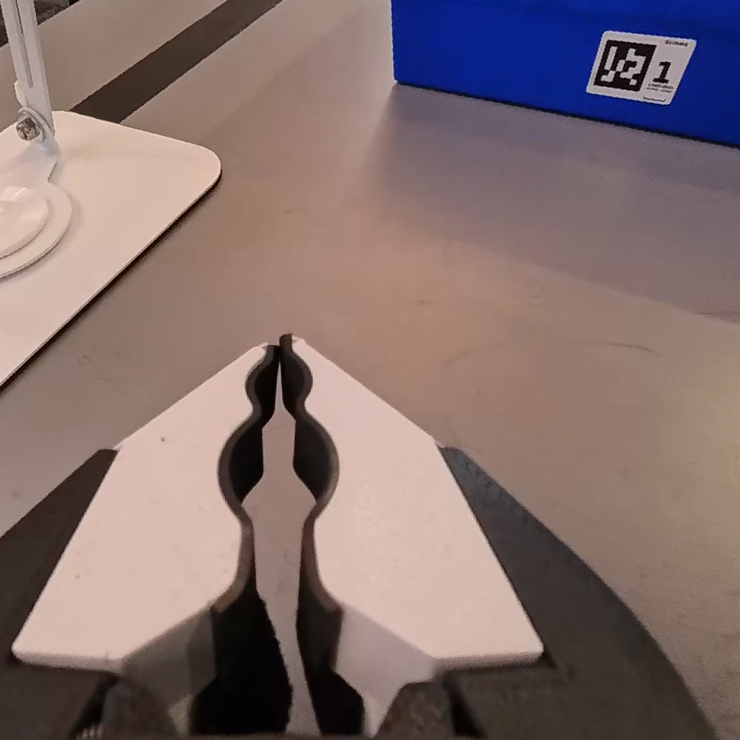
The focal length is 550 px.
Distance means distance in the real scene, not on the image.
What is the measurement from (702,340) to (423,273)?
0.365 feet

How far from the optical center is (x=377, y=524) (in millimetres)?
80

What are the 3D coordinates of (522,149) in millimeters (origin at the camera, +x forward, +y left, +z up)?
(322, -77, 117)

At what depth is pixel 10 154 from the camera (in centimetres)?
31.7

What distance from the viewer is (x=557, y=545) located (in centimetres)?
8.1

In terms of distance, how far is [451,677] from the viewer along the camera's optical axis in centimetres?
6.2

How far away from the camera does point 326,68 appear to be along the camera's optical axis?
387 mm

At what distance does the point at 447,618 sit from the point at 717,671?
136mm

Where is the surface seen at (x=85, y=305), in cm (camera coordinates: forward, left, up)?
(24.1, 13.5, 3.0)

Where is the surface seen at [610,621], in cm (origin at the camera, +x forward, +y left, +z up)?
(7.1, -2.8, -3.1)

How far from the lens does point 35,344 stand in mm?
224

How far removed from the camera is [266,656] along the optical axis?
0.156 metres

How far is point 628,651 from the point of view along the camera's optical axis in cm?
6.8

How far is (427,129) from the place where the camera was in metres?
0.335
